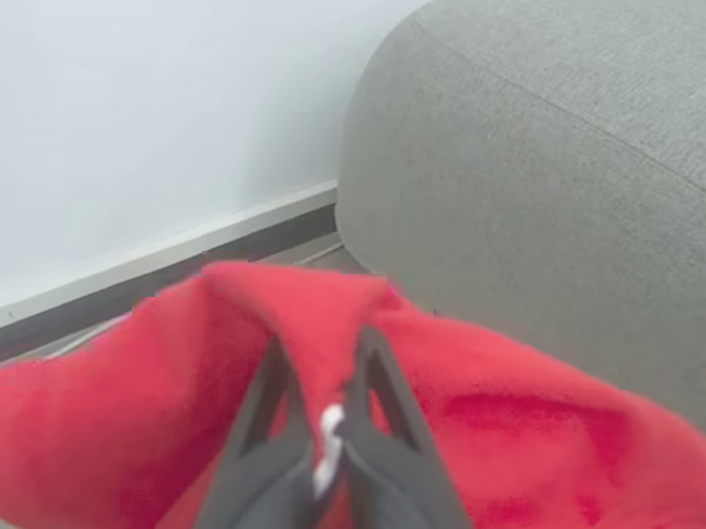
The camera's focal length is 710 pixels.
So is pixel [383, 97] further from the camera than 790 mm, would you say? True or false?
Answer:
false
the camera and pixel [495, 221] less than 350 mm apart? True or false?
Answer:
false
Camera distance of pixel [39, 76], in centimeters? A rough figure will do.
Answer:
about 58 cm
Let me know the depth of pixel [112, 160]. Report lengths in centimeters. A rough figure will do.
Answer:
about 67 cm
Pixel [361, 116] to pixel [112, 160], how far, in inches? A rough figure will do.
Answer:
about 10 in
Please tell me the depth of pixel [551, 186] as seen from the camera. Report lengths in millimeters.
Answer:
about 475 mm
